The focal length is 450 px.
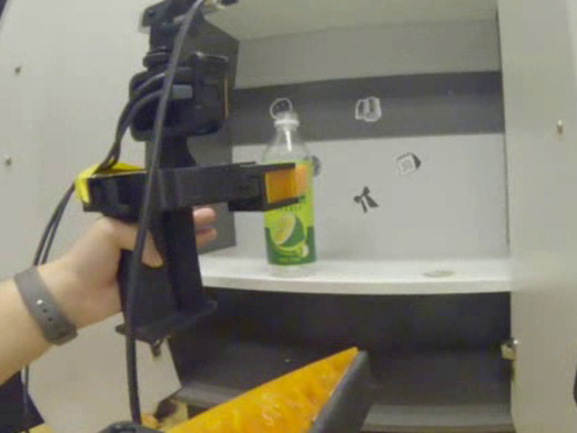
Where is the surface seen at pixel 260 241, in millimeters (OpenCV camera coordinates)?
(-55, 54, 839)

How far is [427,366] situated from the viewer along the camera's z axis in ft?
2.14

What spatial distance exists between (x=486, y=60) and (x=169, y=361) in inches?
29.20

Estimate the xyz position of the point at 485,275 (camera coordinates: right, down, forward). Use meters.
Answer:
(0.210, 0.077, 0.437)

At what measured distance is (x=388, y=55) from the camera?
0.70 m

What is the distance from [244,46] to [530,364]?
0.77 meters

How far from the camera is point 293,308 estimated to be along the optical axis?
84.2 cm

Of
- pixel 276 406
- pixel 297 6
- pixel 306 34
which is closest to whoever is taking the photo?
pixel 276 406

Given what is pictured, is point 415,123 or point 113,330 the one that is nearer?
point 113,330

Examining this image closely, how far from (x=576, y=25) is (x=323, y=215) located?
63.7 cm

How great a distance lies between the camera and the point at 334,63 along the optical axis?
29.04 inches

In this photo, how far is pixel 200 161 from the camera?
28.97 inches

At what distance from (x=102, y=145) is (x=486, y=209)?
0.59 meters

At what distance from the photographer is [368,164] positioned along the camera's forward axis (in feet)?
2.41

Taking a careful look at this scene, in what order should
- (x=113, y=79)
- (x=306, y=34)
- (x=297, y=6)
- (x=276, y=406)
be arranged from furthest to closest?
(x=306, y=34) > (x=297, y=6) > (x=113, y=79) > (x=276, y=406)

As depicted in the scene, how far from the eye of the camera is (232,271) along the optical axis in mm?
594

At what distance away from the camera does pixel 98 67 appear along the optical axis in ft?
1.52

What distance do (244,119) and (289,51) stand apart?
0.17 m

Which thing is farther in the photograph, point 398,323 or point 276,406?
point 398,323

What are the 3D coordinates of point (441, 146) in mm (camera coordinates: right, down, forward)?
(252, -133, 682)

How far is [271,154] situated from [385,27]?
380mm

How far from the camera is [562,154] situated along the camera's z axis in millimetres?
187
